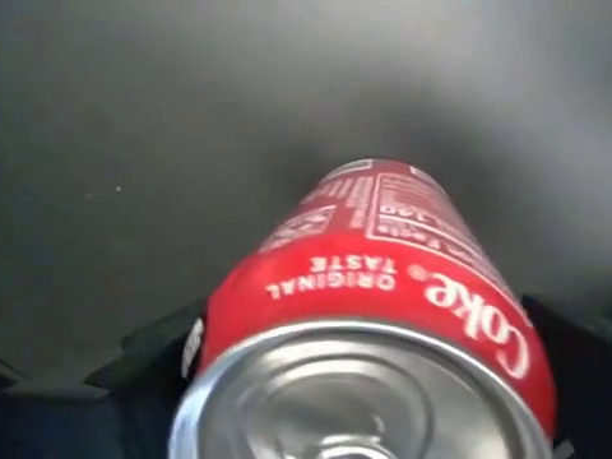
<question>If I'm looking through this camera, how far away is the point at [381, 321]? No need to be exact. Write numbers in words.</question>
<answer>six centimetres</answer>
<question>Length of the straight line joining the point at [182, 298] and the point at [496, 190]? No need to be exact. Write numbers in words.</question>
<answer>fifteen centimetres</answer>
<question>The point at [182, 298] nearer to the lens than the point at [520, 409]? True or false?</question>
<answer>false</answer>
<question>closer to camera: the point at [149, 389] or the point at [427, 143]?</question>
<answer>the point at [149, 389]</answer>
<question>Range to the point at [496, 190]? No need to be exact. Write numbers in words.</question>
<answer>fifteen centimetres</answer>
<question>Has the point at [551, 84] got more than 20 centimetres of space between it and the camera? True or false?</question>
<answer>false</answer>
